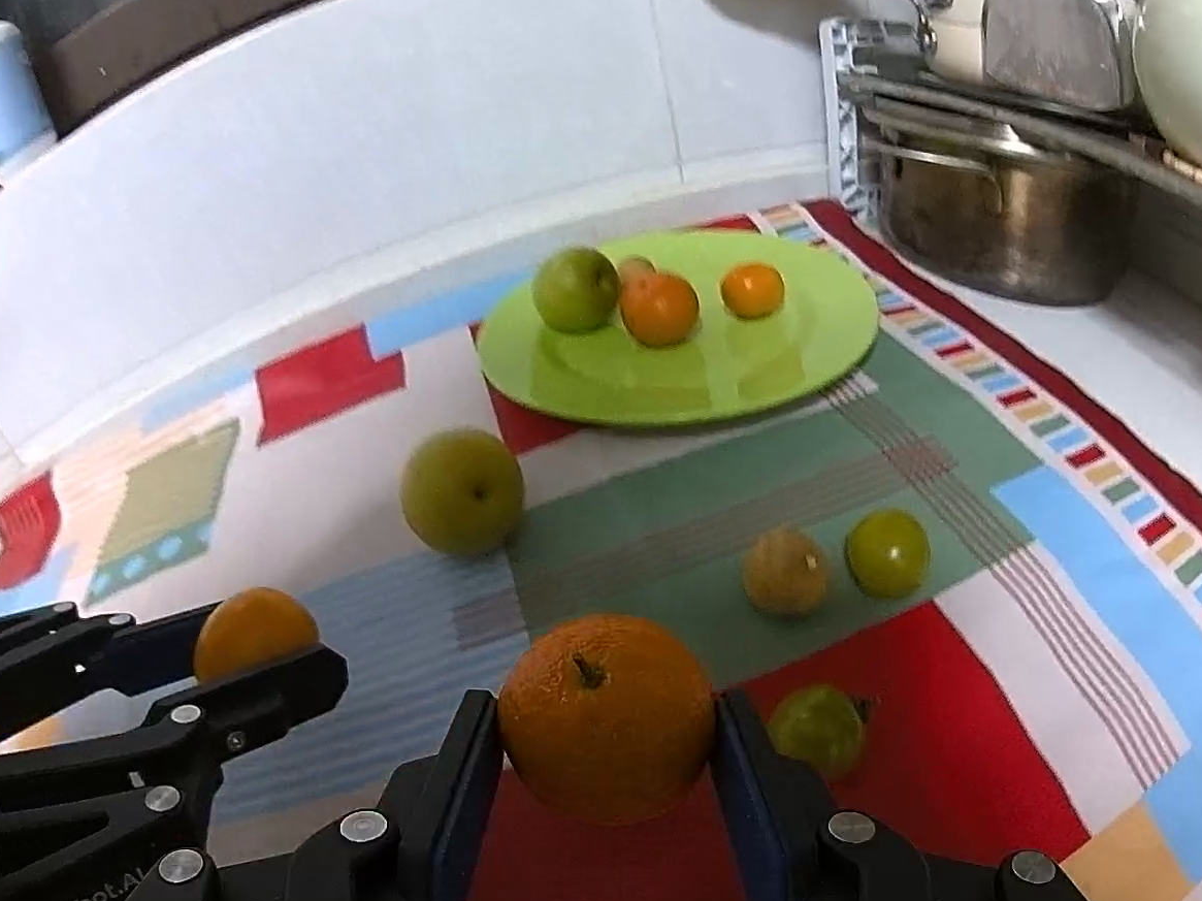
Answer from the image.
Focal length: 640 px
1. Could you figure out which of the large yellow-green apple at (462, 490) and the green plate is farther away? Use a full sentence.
Comparing how far the large yellow-green apple at (462, 490) and the green plate are from the camera, the farther is the green plate.
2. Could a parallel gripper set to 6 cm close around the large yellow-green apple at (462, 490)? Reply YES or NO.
YES
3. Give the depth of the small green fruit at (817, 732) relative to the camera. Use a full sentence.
The small green fruit at (817, 732) is at a depth of 15.2 cm.
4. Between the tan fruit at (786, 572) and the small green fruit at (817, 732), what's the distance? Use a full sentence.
The small green fruit at (817, 732) lies at a distance from the tan fruit at (786, 572) of about 5.6 cm.
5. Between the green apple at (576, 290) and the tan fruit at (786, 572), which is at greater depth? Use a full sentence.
Of the green apple at (576, 290) and the tan fruit at (786, 572), the more distant from the viewpoint is the green apple.
